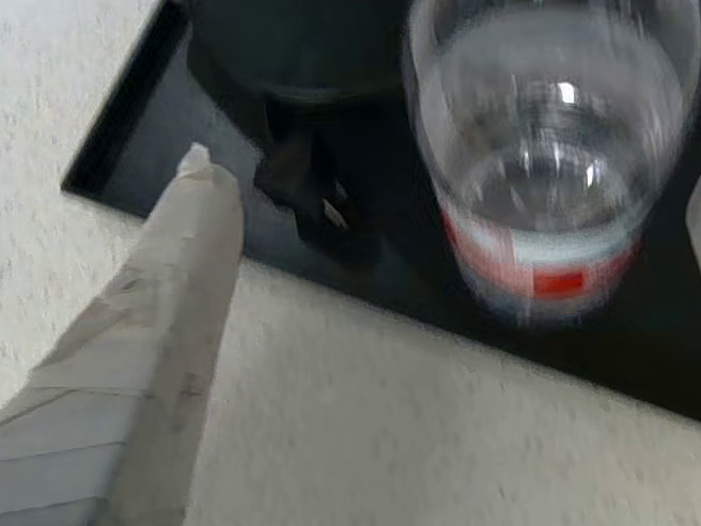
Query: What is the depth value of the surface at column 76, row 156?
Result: 30.3cm
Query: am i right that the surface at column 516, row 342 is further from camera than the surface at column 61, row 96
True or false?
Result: False
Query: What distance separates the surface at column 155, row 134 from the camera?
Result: 31.2cm
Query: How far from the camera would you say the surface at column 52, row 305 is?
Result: 28.6cm
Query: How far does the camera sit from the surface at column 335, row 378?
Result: 27.5cm
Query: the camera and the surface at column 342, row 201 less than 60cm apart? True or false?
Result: True
